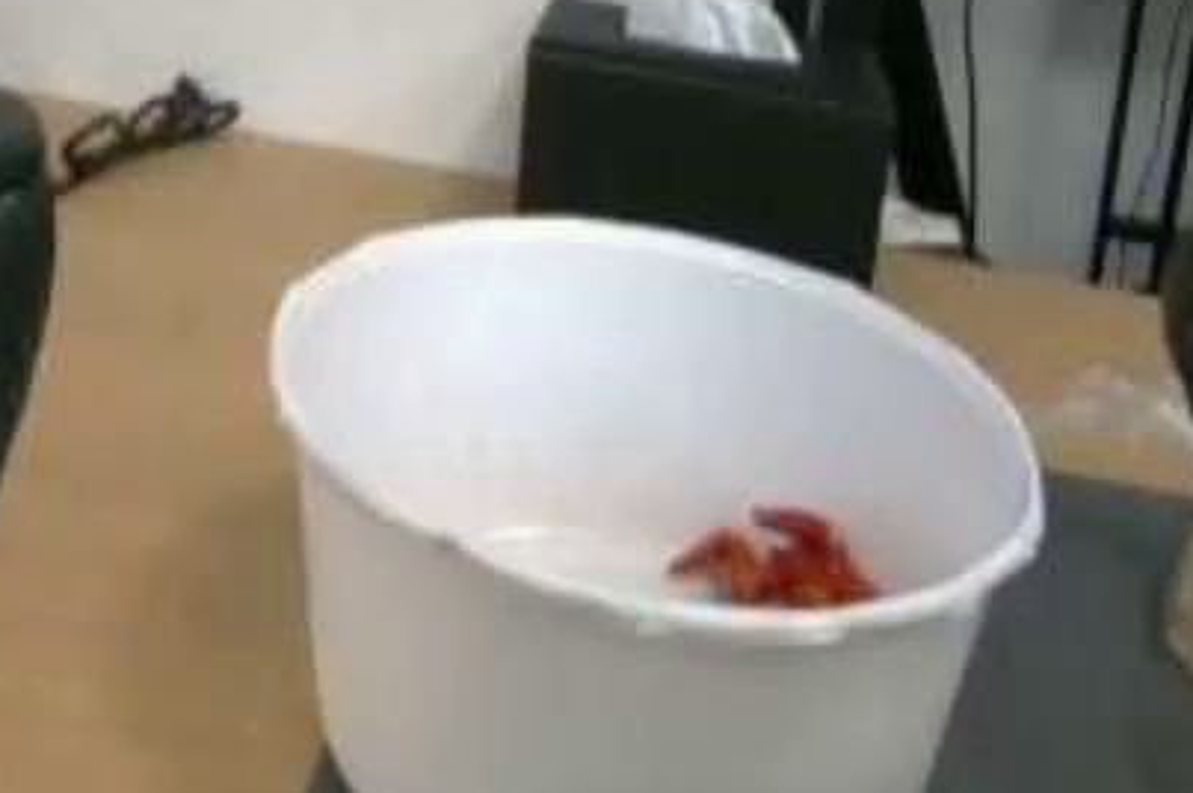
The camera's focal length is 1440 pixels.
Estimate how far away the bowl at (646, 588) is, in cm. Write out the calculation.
Physical size: about 19.0 cm
Endpoints: (306, 588), (996, 588)
Apparent size = 996 - 306 = 690 px
Distance from the camera = focal length * physical size / apparent size = 1440 * 19.0 / 690 = 39.7 cm
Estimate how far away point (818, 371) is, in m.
0.520
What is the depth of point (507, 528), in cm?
53.7
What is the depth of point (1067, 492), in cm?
63.6
